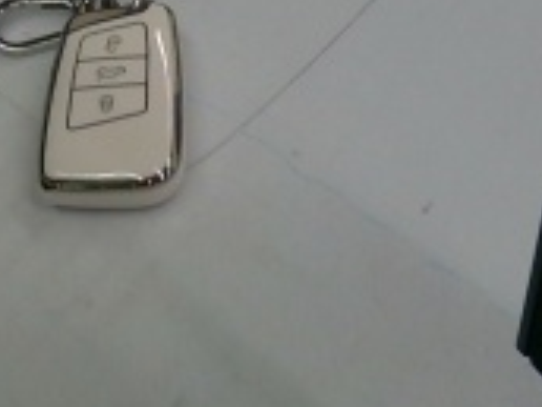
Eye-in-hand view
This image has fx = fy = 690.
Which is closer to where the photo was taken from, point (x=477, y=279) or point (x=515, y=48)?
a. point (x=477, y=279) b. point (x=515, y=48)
a
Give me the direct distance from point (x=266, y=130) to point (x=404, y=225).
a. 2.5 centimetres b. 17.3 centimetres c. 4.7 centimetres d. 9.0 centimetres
c
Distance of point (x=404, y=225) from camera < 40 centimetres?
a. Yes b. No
a
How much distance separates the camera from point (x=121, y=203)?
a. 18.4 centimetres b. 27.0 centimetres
a
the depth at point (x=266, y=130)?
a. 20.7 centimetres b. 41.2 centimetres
a
